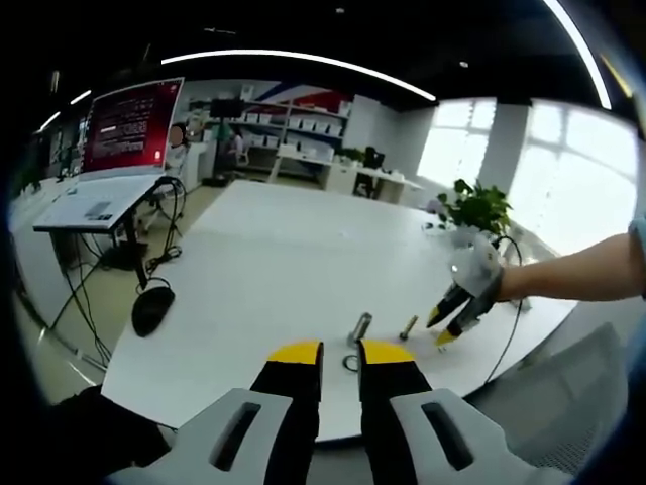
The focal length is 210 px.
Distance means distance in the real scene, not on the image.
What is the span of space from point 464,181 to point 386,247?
2.101 ft

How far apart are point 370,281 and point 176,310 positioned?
1.453ft

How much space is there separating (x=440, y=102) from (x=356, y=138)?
8.842 ft

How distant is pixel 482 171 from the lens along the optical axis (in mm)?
2573

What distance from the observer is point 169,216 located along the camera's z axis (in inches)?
86.22

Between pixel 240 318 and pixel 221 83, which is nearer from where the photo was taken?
pixel 240 318

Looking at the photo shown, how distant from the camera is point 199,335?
0.269 meters

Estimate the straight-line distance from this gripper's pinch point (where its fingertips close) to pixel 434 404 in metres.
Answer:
0.080

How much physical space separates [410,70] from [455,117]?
4.863ft

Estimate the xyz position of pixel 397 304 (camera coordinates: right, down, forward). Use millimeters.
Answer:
(139, 133, 467)

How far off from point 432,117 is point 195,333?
5300 mm

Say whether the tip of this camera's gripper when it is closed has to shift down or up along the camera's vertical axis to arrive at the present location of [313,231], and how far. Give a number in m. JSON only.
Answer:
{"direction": "up", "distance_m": 0.100}

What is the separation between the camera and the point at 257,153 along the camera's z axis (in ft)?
16.413

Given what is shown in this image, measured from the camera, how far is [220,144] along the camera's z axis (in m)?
3.673

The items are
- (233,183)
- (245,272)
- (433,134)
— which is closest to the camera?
(245,272)

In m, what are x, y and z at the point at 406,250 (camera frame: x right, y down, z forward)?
(0.257, 0.013, 0.764)

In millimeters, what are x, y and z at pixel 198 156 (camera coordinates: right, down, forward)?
(-2555, -1670, 3091)

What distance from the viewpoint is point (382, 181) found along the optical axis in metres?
4.116

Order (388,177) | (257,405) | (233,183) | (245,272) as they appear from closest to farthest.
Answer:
(257,405)
(245,272)
(233,183)
(388,177)

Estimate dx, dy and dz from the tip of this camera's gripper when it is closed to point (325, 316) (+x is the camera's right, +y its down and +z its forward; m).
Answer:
(-0.018, 0.081, 0.263)

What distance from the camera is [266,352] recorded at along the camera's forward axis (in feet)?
0.942

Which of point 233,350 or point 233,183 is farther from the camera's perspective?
point 233,183

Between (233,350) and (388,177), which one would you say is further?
(388,177)

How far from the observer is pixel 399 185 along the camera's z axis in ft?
12.279

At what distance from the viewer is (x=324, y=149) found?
361.2cm

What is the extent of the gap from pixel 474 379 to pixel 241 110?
4693mm

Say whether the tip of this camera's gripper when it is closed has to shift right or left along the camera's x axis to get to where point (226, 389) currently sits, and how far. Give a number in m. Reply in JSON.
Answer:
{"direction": "left", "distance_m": 0.144}
